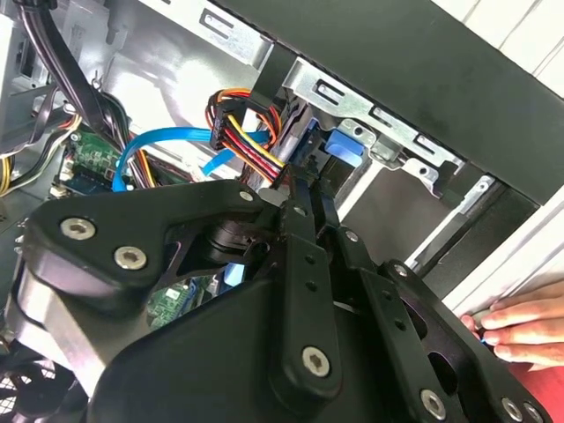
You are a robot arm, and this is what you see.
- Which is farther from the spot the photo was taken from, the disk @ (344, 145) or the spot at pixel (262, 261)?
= disk @ (344, 145)
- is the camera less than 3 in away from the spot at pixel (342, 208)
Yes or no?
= no
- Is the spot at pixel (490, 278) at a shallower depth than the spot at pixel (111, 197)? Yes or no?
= no
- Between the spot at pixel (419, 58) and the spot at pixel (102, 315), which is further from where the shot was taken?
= spot at pixel (419, 58)
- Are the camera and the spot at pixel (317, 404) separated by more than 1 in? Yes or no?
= yes
